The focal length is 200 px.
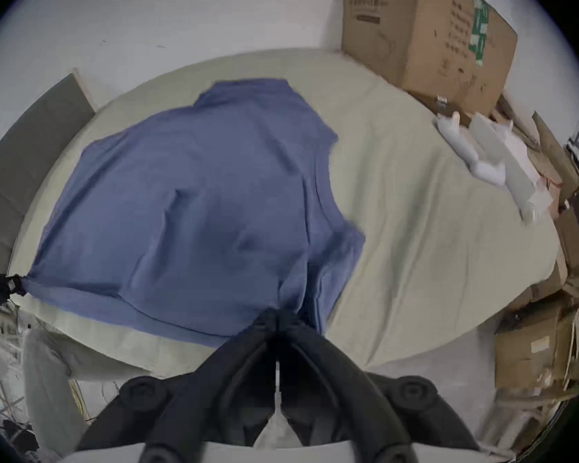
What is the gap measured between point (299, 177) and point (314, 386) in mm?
218

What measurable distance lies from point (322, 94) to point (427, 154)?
25.4 cm

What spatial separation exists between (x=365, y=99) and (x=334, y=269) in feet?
1.33

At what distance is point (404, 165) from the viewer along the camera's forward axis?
0.839 feet

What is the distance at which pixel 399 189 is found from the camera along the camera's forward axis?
23.2 centimetres

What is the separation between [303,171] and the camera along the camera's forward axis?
24.0 cm

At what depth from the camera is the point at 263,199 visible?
0.729 ft

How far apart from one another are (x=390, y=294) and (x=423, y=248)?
7.2 centimetres

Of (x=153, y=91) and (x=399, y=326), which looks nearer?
(x=399, y=326)

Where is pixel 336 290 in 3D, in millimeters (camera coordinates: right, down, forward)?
(44, 54, 174)

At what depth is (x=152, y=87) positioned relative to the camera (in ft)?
1.82

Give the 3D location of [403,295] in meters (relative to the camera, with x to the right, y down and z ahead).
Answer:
(0.115, 0.063, 0.169)

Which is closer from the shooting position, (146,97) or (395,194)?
(395,194)

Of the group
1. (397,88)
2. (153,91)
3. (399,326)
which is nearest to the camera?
(399,326)

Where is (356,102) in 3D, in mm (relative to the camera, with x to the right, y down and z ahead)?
(151, -281, 351)

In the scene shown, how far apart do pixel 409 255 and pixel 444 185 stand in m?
0.16

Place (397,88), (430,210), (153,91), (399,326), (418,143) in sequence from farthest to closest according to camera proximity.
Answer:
1. (153,91)
2. (397,88)
3. (418,143)
4. (430,210)
5. (399,326)

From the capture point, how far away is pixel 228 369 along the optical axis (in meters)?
0.06

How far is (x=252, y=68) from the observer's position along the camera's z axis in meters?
0.49

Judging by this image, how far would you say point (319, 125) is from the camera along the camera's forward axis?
291mm

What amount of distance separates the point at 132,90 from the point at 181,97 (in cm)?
72.1

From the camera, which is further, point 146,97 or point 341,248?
point 146,97

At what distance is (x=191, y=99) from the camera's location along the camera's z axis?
0.39 meters
